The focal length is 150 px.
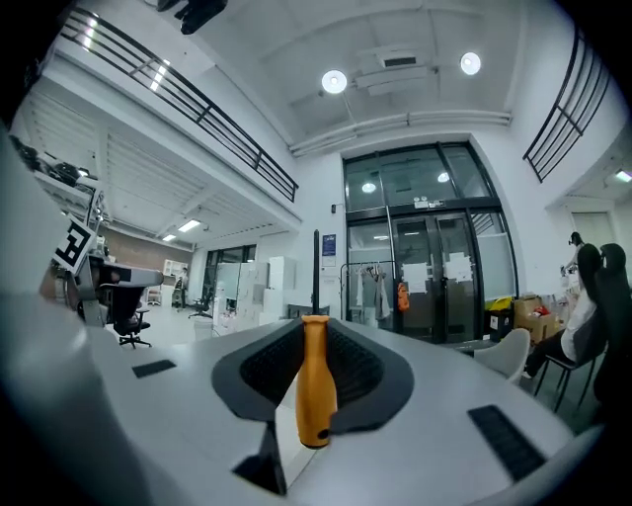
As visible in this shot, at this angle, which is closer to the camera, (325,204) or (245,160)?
(245,160)

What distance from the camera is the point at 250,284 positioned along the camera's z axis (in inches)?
121.82

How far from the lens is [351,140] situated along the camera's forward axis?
345.4 cm

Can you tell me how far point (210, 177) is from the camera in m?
1.58

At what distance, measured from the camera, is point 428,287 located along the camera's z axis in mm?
2280

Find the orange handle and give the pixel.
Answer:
[316,391]

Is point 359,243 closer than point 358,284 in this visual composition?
No

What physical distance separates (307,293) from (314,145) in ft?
12.23

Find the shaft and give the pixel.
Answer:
(316, 272)

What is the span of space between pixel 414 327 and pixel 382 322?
587 mm

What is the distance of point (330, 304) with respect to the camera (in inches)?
105.60

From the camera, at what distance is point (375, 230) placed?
297.9 cm

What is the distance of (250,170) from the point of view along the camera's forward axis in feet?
6.66

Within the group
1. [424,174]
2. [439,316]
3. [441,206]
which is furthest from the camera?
[424,174]

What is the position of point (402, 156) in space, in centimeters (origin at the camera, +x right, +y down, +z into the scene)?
(217.6, -231.8, 313.5)

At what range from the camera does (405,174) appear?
118.76 inches

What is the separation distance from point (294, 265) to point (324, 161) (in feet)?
9.19

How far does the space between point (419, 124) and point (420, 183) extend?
1612mm

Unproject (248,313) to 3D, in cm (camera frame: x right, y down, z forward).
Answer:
(-147.5, 142.3, 293.5)
